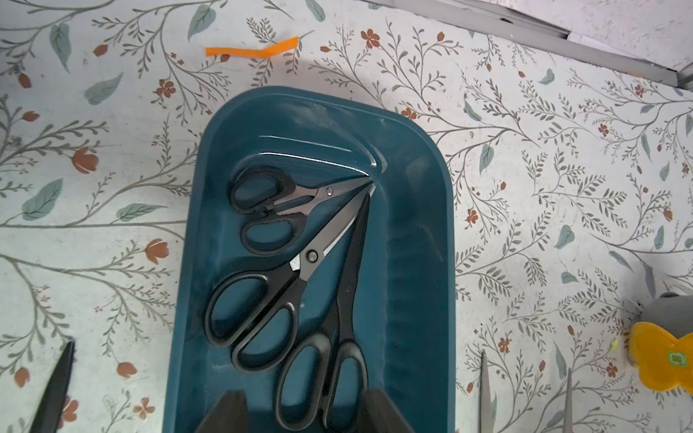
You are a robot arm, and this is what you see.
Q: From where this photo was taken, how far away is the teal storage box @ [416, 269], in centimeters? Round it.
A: Around 24 cm.
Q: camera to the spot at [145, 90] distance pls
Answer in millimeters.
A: Around 217 mm.
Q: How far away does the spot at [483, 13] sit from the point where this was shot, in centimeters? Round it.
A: It's roughly 36 cm from the lens.
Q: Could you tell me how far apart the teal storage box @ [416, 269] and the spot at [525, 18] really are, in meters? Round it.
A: About 0.32 m, straight-line.
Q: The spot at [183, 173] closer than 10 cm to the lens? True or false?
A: False
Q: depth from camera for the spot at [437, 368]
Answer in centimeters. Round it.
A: Roughly 22 cm from the viewpoint.
